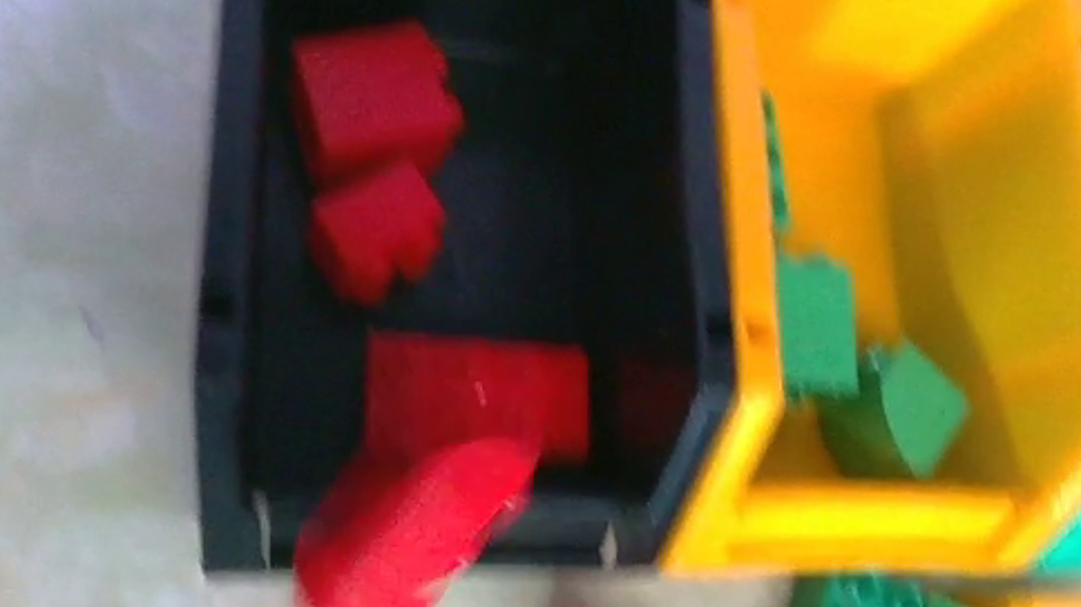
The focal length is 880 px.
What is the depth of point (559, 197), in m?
0.28
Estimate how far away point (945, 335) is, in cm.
28.5
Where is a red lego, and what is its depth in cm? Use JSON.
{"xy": [371, 99], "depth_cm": 24.2}
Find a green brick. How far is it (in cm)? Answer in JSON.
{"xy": [887, 434], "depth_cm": 26.1}
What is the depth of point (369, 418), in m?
0.24
